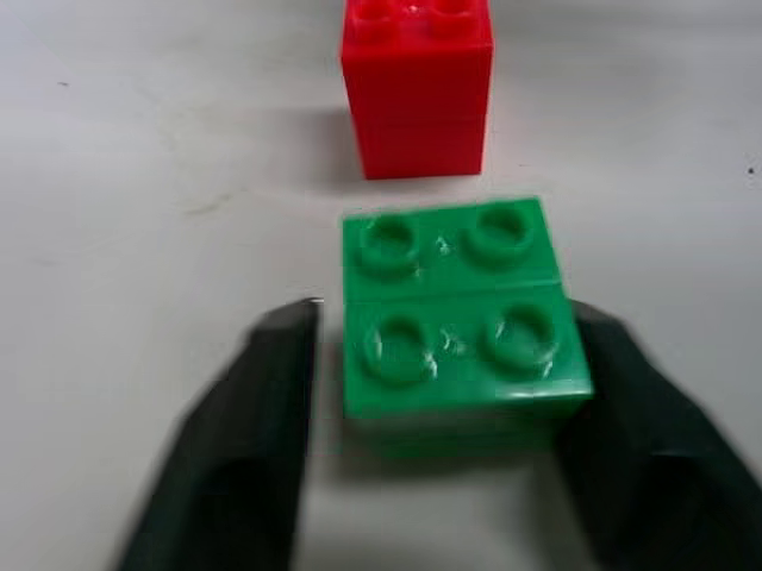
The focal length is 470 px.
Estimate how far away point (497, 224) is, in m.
0.08
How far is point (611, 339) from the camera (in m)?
0.08
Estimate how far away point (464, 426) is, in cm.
7.3
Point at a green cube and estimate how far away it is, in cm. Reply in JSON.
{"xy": [464, 356], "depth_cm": 7.1}
